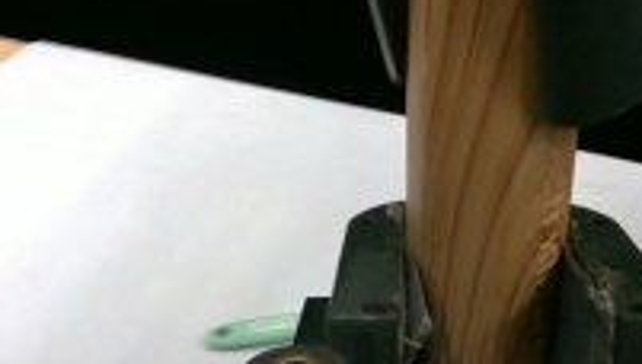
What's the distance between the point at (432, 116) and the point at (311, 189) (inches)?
I get 14.9in.
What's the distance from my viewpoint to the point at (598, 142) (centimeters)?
The camera is 88.4cm from the point at (598, 142).
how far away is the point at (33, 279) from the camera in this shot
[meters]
Depth: 0.386m.
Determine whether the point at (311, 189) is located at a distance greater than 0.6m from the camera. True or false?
False
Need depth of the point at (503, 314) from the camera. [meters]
I'd say 0.084m.
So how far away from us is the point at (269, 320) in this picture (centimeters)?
Estimated at 36.0cm.
